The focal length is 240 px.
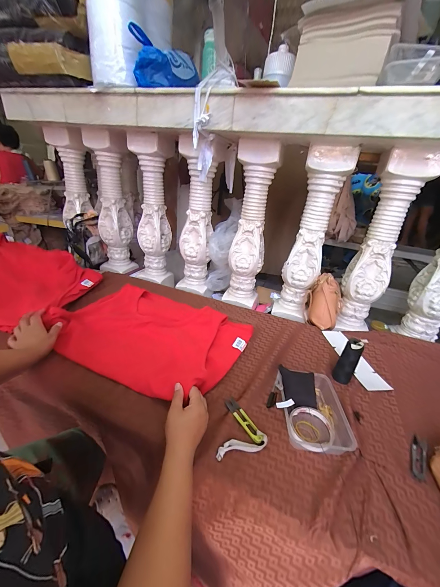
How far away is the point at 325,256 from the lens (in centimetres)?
177.4

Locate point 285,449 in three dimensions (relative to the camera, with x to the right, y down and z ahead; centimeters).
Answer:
(11.9, 28.1, 42.8)

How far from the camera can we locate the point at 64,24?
25.44 inches

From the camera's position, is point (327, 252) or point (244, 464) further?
point (327, 252)

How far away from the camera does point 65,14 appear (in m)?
0.652

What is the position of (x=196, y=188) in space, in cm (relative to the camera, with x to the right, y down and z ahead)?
(-8.3, -36.6, 82.7)

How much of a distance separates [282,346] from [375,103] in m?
0.605

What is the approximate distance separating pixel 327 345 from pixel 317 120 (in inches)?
23.11

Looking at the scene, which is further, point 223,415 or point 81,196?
point 81,196

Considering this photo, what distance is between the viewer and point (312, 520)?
33.9 cm

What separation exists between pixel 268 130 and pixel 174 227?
1.168 m

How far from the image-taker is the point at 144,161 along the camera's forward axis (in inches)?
32.94

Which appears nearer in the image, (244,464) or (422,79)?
(244,464)

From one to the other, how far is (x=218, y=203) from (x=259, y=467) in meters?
1.197

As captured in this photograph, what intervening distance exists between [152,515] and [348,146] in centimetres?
84.4

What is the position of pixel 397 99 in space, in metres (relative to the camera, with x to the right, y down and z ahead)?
(0.373, -0.408, 0.500)

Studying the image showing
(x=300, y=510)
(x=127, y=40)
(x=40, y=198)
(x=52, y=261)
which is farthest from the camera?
(x=40, y=198)

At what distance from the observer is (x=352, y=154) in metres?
0.624

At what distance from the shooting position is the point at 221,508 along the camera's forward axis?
37.4 cm

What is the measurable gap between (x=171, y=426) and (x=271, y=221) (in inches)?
43.07

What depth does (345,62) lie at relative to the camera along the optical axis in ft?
1.769

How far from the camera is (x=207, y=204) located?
2.851 ft

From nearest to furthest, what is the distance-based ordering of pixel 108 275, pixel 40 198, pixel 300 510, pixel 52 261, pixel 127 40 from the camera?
1. pixel 300 510
2. pixel 127 40
3. pixel 52 261
4. pixel 108 275
5. pixel 40 198
